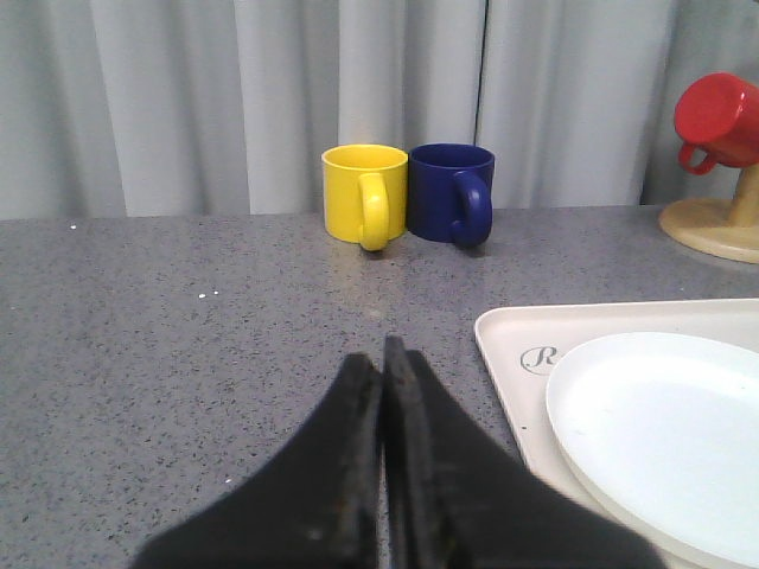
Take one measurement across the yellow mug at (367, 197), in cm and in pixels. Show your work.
Actual span: about 8.5 cm
Endpoints: (324, 197), (406, 197)
Span in pixels = 406 - 324 = 82 px
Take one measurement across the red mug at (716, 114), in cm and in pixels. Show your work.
Actual span: about 7.9 cm
Endpoints: (716, 72), (716, 162)
Span in pixels = 162 - 72 = 90 px
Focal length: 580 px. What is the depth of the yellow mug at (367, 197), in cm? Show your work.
Depth = focal length * actual span / span in pixels = 580 * 8.5 / 82 = 60.1 cm
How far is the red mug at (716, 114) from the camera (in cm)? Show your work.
Depth = focal length * actual span / span in pixels = 580 * 7.9 / 90 = 50.9 cm
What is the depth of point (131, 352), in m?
0.430
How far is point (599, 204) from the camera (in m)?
0.696
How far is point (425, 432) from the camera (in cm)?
8.3
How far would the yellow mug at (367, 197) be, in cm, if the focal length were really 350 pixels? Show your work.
Depth = focal length * actual span / span in pixels = 350 * 8.5 / 82 = 36.3 cm
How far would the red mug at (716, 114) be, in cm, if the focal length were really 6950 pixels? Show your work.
Depth = focal length * actual span / span in pixels = 6950 * 7.9 / 90 = 610.1 cm
